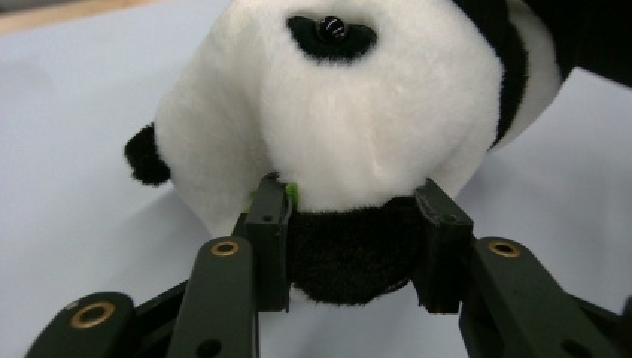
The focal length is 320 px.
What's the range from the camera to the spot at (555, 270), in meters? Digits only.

0.200

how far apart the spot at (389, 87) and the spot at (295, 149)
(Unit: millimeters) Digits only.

39

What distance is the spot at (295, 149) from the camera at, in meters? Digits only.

0.093

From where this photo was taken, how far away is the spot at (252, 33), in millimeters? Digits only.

109

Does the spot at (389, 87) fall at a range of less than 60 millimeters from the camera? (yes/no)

no

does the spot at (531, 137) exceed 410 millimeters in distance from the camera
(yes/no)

no

